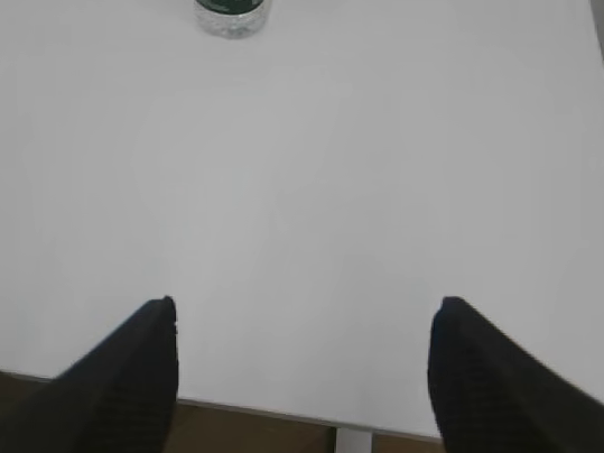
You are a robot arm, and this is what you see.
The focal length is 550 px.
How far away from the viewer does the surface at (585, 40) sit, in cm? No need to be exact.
47cm

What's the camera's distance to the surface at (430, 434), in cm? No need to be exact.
32cm

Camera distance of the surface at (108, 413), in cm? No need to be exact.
8cm

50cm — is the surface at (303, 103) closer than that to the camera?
yes

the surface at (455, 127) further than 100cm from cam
no

